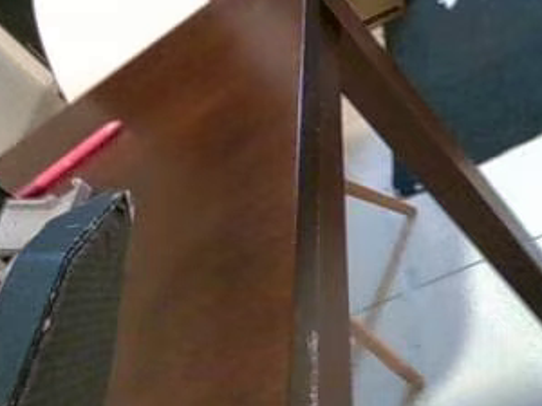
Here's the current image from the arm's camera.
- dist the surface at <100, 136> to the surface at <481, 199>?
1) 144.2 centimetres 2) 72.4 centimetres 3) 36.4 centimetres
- 3
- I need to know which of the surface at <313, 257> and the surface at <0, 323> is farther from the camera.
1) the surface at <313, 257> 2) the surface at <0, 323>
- 1
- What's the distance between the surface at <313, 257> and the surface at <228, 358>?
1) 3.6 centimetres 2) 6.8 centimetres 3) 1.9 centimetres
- 2
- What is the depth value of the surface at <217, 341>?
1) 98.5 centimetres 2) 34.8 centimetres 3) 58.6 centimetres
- 2
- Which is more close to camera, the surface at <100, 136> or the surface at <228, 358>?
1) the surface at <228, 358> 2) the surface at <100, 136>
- 1
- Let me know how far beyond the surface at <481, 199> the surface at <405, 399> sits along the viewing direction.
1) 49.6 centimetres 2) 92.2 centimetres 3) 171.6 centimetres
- 1
